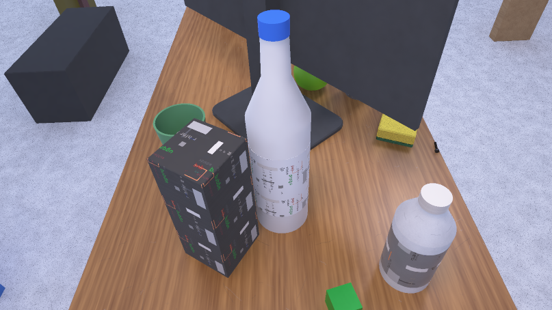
(1) What depth would a depth sensor at the camera report for the bottle located at [278, 132] (cm)?
Solution: 38.2
(2) The bottle located at [278, 132] from the cube located at [343, 303], distance (cm)?
Solution: 20.9
(3) Which has the larger distance to the camera, the surface at [234, 37] or the surface at [239, 186]?
Solution: surface at [234, 37]
(4) Work out how far the cube located at [343, 303] is from the camera's viewpoint. Measure in cm.
Solution: 41.2
(5) Work out how far the surface at [97, 150] is from the camera's viewpoint. Measure in cm.
Solution: 197.5
